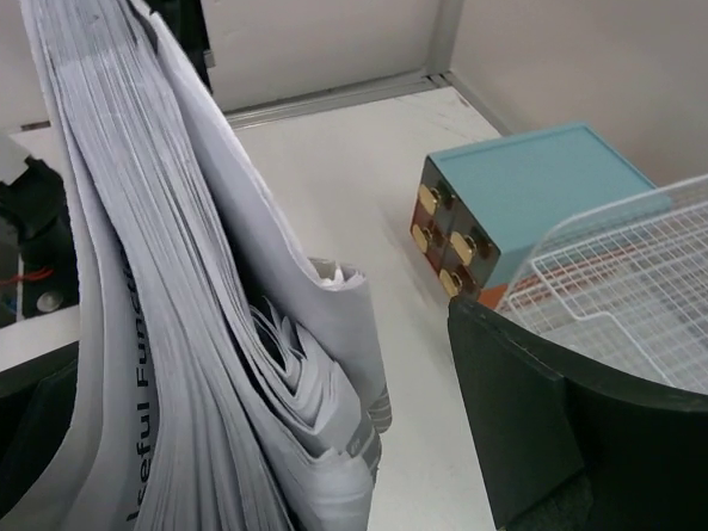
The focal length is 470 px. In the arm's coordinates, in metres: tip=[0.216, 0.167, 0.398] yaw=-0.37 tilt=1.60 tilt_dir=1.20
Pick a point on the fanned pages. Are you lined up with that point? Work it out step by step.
Fanned pages: pixel (159, 318)
Going straight down, the gripper lands: below the image
Error right in the image: about -0.029 m
Error up in the image: about -0.037 m (measured parallel to the ground, though from here the point appears above the landing spot)
Image right, in the arm's axes = (cos(yaw), sin(yaw)) = (cos(-0.37), sin(-0.37)) = (0.932, -0.362)
Image up, in the arm's axes = (-sin(yaw), cos(yaw)) = (0.362, 0.932)
Move = error right * image right + error up * image up = -0.029 * (0.932, -0.362) + (-0.037) * (0.362, 0.932) = (-0.040, -0.024) m
Goal = tip + move = (0.216, 0.167) + (-0.040, -0.024) = (0.176, 0.143) m
Length of the move = sqrt((-0.040)^2 + (-0.024)^2) = 0.047 m
Lined up (within 0.02 m)? 0.047 >= 0.02, so no
